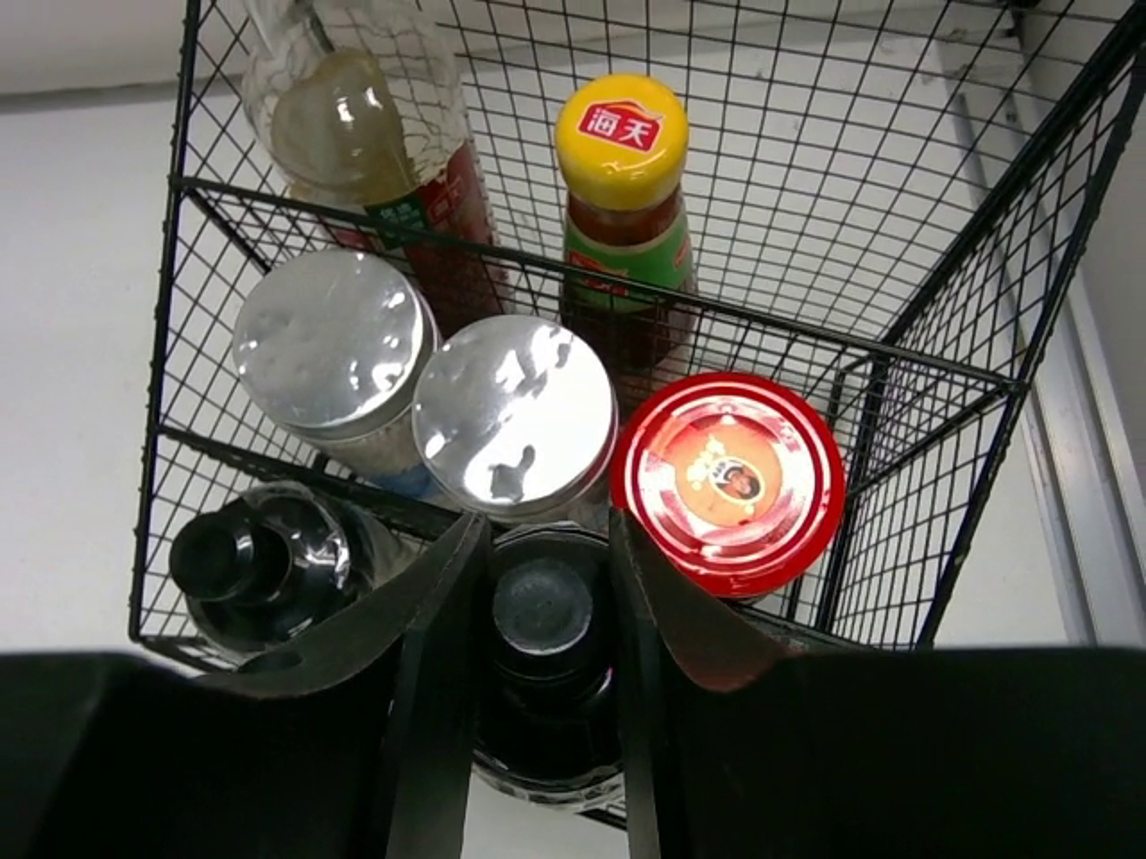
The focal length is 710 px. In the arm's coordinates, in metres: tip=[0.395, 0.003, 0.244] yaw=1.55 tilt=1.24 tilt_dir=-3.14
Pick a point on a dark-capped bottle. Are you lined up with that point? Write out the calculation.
Dark-capped bottle: at (543, 618)
Going straight down, the gripper lands at: (606, 627)
Gap right in the picture ≈ 0.002 m
Gap up in the picture ≈ -0.023 m
Picture right, in the arm's axes = (cos(yaw), sin(yaw)) = (cos(1.55), sin(1.55)) = (0.021, 1.000)
Picture up, in the arm's axes = (-sin(yaw), cos(yaw)) = (-1.000, 0.021)
Move = gap right × picture right + gap up × picture up = 0.002 × (0.021, 1.000) + (-0.023) × (-1.000, 0.021) = (0.023, 0.002) m
Goal = tip + move = (0.395, 0.003) + (0.023, 0.002) = (0.418, 0.005) m
Length of the move = √(0.023² + 0.002²) = 0.023 m
Lined up (within 0.02 m)? 0.023 ≥ 0.02, so no
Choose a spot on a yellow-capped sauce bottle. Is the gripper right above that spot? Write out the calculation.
Yellow-capped sauce bottle: at (622, 197)
Going straight down, the gripper lands at: (606, 627)
Gap right in the picture ≈ 0.017 m
Gap up in the picture ≈ 0.079 m
Picture right, in the arm's axes = (cos(yaw), sin(yaw)) = (cos(1.55), sin(1.55)) = (0.021, 1.000)
Picture up, in the arm's axes = (-sin(yaw), cos(yaw)) = (-1.000, 0.021)
Move = gap right × picture right + gap up × picture up = 0.017 × (0.021, 1.000) + 0.079 × (-1.000, 0.021) = (-0.079, 0.019) m
Goal = tip + move = (0.395, 0.003) + (-0.079, 0.019) = (0.316, 0.022) m
Length of the move = √((-0.079)² + 0.019²) = 0.081 m
Lined up (within 0.02 m)? 0.081 ≥ 0.02, so no
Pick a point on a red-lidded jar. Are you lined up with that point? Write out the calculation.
Red-lidded jar: at (729, 480)
Going straight down, the gripper lands at: (606, 627)
Gap right in the picture ≈ 0.043 m
Gap up in the picture ≈ 0.021 m
Picture right, in the arm's axes = (cos(yaw), sin(yaw)) = (cos(1.55), sin(1.55)) = (0.021, 1.000)
Picture up, in the arm's axes = (-sin(yaw), cos(yaw)) = (-1.000, 0.021)
Move = gap right × picture right + gap up × picture up = 0.043 × (0.021, 1.000) + 0.021 × (-1.000, 0.021) = (-0.020, 0.043) m
Goal = tip + move = (0.395, 0.003) + (-0.020, 0.043) = (0.375, 0.046) m
Length of the move = √((-0.020)² + 0.043²) = 0.047 m
Lined up (within 0.02 m)? 0.047 ≥ 0.02, so no
